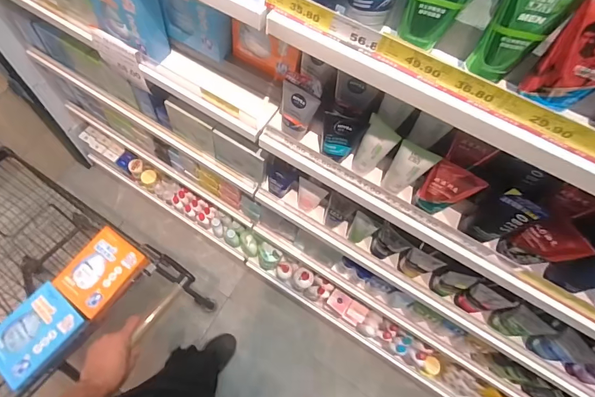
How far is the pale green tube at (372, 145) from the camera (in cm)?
63.1
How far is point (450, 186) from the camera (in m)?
0.574
